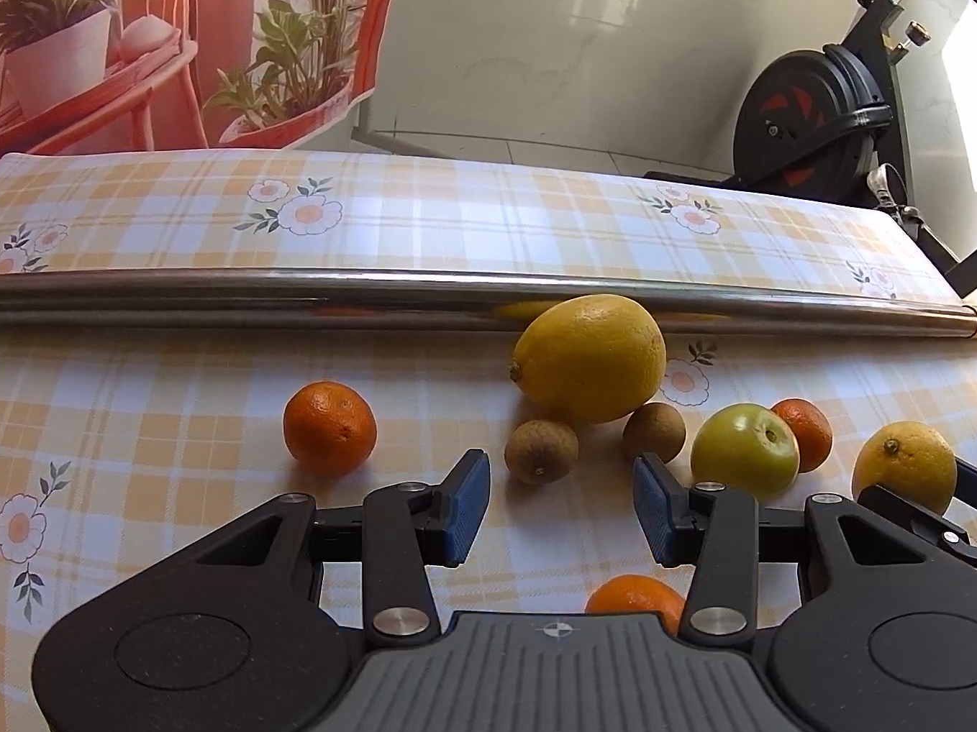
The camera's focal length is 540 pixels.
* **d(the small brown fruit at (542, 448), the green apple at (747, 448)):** 8 cm.
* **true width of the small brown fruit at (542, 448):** 3 cm.
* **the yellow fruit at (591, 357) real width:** 6 cm.
